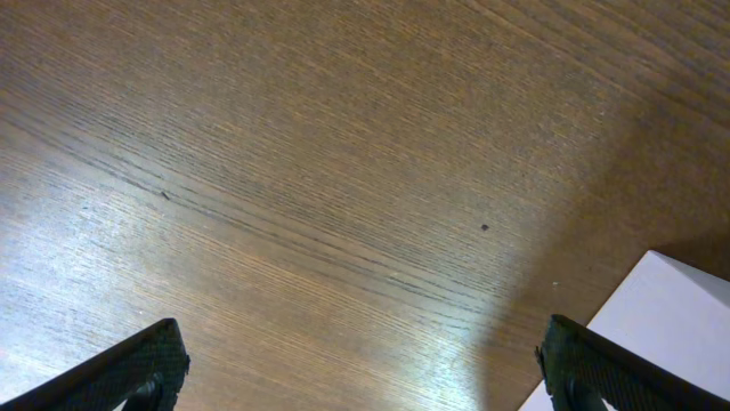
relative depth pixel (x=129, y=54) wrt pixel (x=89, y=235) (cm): -4
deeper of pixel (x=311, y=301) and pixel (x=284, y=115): pixel (x=311, y=301)
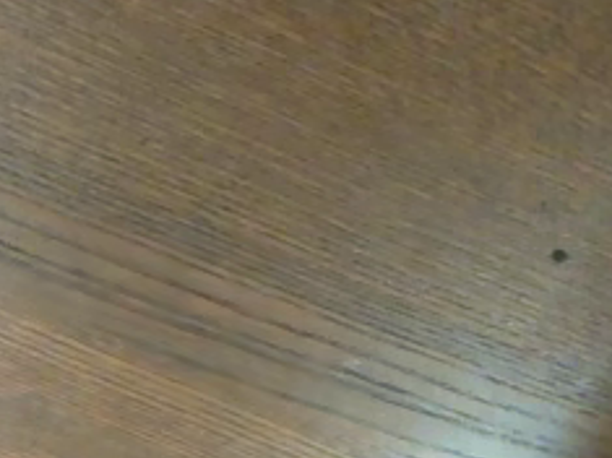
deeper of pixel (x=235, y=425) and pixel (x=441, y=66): pixel (x=235, y=425)
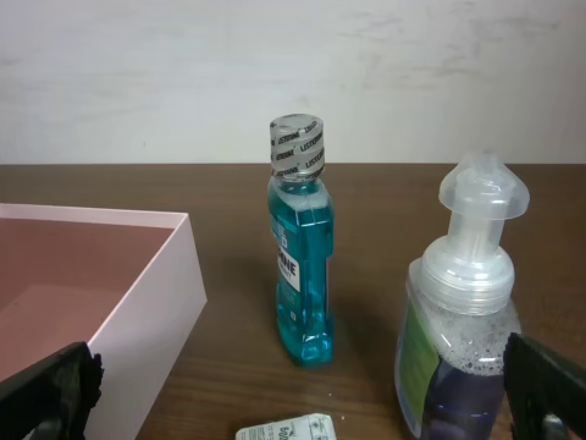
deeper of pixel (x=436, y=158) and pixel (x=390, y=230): pixel (x=436, y=158)
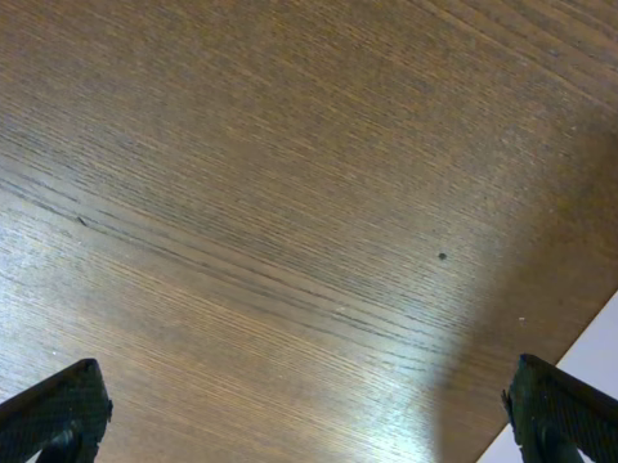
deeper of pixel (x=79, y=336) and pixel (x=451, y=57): pixel (x=79, y=336)
